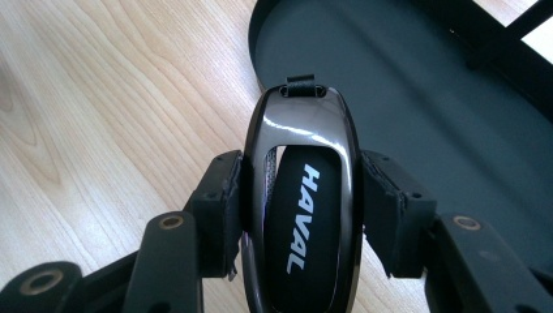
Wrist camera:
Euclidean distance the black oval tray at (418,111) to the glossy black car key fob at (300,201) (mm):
170
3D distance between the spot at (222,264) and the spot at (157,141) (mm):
174
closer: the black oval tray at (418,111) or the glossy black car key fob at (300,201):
glossy black car key fob
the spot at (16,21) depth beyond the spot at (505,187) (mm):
49
